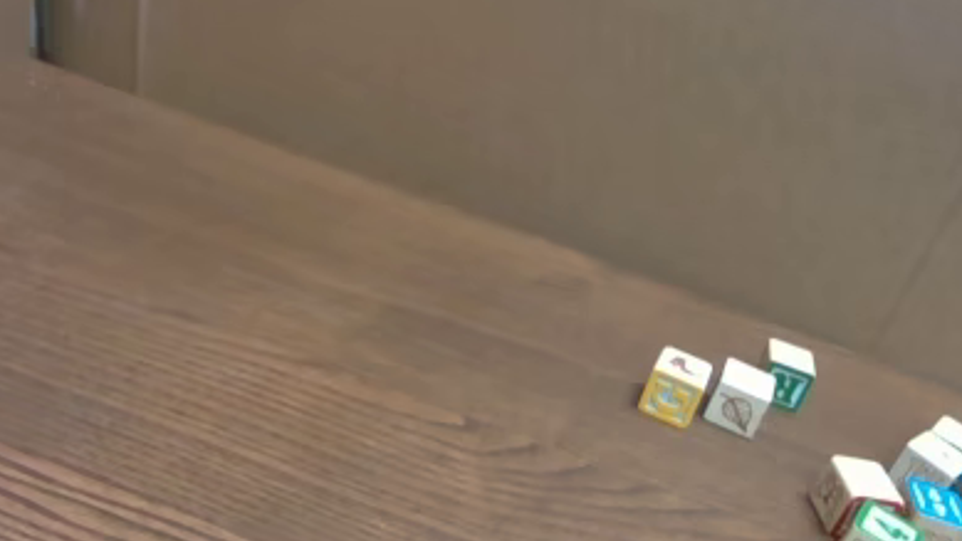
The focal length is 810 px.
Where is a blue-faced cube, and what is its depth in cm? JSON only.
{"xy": [938, 507], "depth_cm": 40.3}
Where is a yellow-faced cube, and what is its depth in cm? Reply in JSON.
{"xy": [678, 381], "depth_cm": 44.7}
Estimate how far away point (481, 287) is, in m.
0.54
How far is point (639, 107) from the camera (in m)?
0.59
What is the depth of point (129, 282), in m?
0.43
